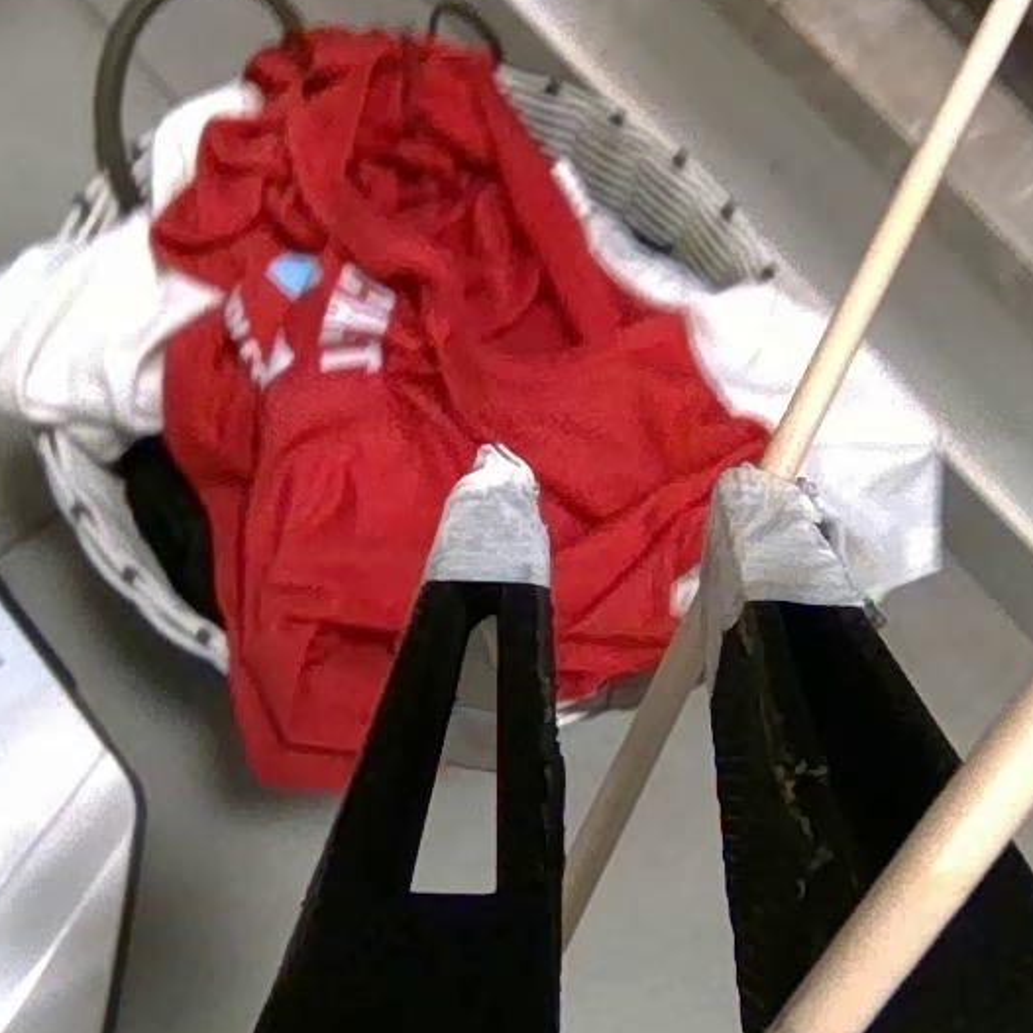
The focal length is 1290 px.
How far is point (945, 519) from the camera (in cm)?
100.6
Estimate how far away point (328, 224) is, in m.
0.553
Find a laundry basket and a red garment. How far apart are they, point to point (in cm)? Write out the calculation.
Laundry basket: pixel (639, 171), depth ≈ 69.2 cm
Red garment: pixel (429, 332), depth ≈ 54.7 cm
Offset in the image plane ≈ 15.2 cm
Depth offset = 69.2 - 54.7 = 14.5 cm
Straight-line distance = sqrt(offset in the image plane^2 + depth offset^2) = sqrt(15.2^2 + 14.5^2) = 21.0 cm
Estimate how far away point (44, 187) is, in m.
0.950
